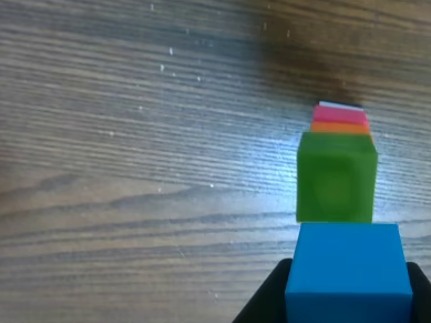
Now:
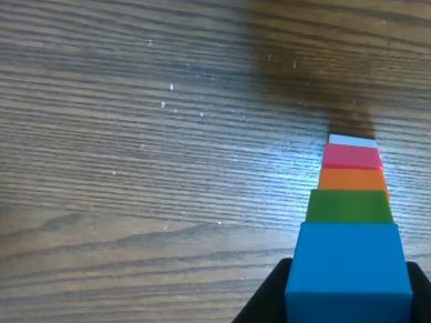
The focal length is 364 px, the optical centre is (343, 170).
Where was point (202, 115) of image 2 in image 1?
[199, 80]
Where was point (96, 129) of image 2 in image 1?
[96, 90]
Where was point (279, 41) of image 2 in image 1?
[275, 11]
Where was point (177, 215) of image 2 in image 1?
[172, 178]
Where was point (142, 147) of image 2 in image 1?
[140, 109]
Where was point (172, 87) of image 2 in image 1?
[171, 51]
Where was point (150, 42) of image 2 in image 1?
[151, 7]
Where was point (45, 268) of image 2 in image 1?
[39, 228]
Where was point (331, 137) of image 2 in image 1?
[321, 104]
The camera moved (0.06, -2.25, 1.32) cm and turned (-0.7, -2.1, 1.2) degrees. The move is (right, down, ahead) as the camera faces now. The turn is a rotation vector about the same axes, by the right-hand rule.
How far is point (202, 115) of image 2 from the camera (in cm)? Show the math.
In image 1: (199, 80)
Lens distortion: small
With the camera's turn undone = (199, 80) rotated by (0.7, 2.1, -1.2) degrees = (212, 79)
Disparity in y = 79 - 115 = -36 px
Pixels from centre = 79 - 170 = -91 px
Depth = (focal length * move down - pixels from centre * move ahead) / disparity = (364 * (-2.25) - (-91) * 1.32) / (-36) = (-819 - (-120.12)) / (-36) = -698.88 / (-36) = 19.4 cm
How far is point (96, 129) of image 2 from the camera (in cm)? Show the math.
In image 1: (96, 90)
Lens distortion: small
With the camera's turn undone = (96, 90) rotated by (0.7, 2.1, -1.2) degrees = (113, 92)
Disparity in y = 92 - 129 = -37 px
Pixels from centre = 92 - 170 = -78 px
Depth = (focal length * move down - pixels from centre * move ahead) / disparity = (364 * (-2.25) - (-78) * 1.32) / (-37) = (-819 - (-102.96)) / (-37) = -716.04 / (-37) = 19.4 cm
